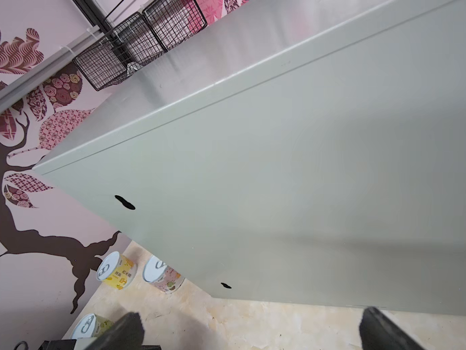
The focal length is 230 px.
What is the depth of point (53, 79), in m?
0.611
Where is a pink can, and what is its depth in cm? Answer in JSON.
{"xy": [159, 275], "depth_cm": 48.3}
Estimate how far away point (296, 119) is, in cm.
13.3
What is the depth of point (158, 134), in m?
0.164
